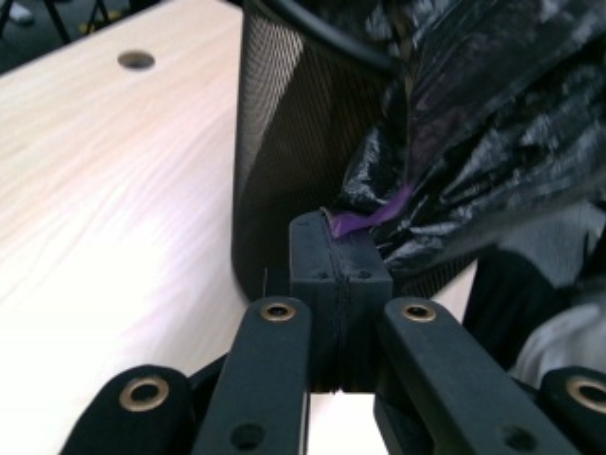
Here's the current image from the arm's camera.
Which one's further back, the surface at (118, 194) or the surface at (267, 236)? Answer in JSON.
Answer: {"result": "surface at (118, 194)"}
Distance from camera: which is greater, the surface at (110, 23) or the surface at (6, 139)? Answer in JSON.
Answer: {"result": "surface at (110, 23)"}
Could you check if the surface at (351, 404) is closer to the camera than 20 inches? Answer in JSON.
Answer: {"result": true}
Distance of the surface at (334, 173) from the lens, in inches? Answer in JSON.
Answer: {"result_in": 7.7}
